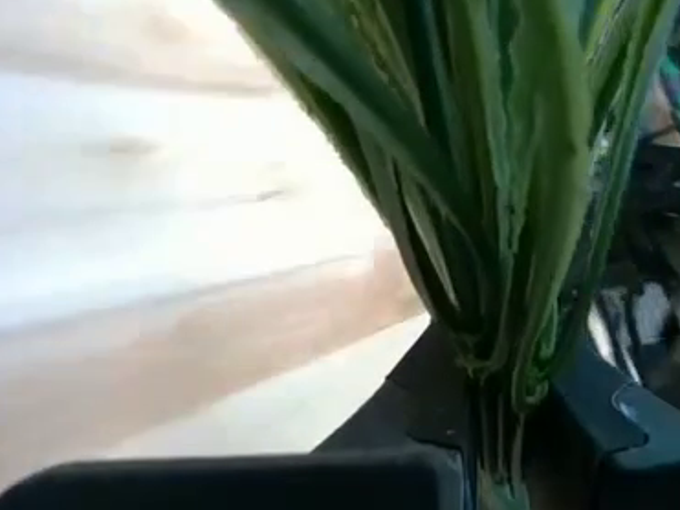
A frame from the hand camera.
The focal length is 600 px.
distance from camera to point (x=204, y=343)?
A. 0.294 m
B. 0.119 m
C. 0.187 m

C. 0.187 m

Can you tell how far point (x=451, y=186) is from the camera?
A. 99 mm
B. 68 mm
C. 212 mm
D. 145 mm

B. 68 mm

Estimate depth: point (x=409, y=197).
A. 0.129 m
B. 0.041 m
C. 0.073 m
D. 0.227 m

C. 0.073 m

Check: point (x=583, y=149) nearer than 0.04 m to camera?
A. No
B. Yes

A. No

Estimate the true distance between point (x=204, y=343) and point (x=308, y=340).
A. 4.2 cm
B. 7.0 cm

A. 4.2 cm

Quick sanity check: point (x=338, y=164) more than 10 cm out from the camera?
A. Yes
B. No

A. Yes

